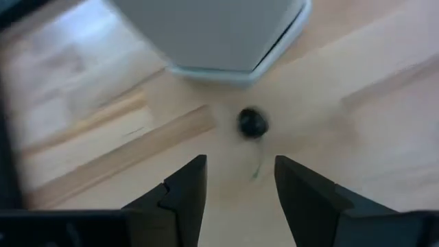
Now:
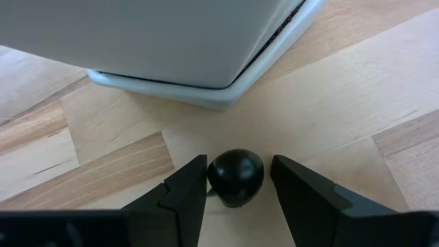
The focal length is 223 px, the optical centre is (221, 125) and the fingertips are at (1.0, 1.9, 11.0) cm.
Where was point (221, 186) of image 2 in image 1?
[244, 128]
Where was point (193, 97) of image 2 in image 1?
[228, 79]
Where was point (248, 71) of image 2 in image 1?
[262, 62]
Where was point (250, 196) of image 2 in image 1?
[261, 134]
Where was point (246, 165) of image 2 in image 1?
[258, 119]
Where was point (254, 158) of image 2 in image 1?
[263, 115]
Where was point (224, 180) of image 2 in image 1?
[244, 127]
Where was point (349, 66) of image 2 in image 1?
[329, 57]
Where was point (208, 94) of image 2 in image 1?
[238, 76]
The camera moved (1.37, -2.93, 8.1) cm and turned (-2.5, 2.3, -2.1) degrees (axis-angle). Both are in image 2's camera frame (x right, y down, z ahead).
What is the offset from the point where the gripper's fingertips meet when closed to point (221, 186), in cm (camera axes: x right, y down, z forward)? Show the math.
Same point in image 1: (244, 128)
Lens distortion: small
Corrected for the turn = (244, 128) rotated by (2.5, -2.3, 2.1) degrees = (235, 119)
Parallax in y = 119 − 186 = -67 px
Pixels from centre = 119 − 125 = -6 px
Depth = (focal length × move down − pixels from centre × move ahead) ÷ parallax = (223 × (-2.93) − (-6) × 8.1) ÷ (-67) = (-653.39 − (-48.6)) ÷ (-67) = -604.79 ÷ (-67) = 9.0 cm
Right of the camera = (x − centre x) × depth ÷ focal length = (221 − 221) × 9.0 ÷ 223 = 0.0 cm
Down from the camera = (y − centre y) × depth ÷ focal length = (186 − 125) × 9.0 ÷ 223 = 2.5 cm
Offset = (right, down, depth) − fingertips = (0.0, 2.5, 9.0) − (1.0, 1.9, 11.0) = (-1.0, 0.6, -2.0) cm
Between the fingers? yes
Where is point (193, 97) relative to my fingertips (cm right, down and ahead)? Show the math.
Same point in image 1: (228, 79)
Lens distortion: small
Corrected for the turn = (228, 79) rotated by (2.5, -2.3, 2.1) degrees = (221, 69)
Parallax in x = 221 − 193 = 28 px
Pixels from centre = 221 − 221 = 0 px
Depth = (focal length × move right − pixels from centre × move ahead) ÷ parallax = (223 × 1.37 − 0 × 8.1) ÷ 28 = (305.51 − 0) ÷ 28 = 305.51 ÷ 28 = 10.9 cm
Right of the camera = (x − centre x) × depth ÷ focal length = (193 − 221) × 10.9 ÷ 223 = -1.4 cm
Down from the camera = (y − centre y) × depth ÷ focal length = (97 − 125) × 10.9 ÷ 223 = -1.4 cm
Offset = (right, down, depth) − fingertips = (-1.4, -1.4, 10.9) − (1.0, 1.9, 11.0) = (-2.4, -3.3, -0.1) cm
Between the fingers? no
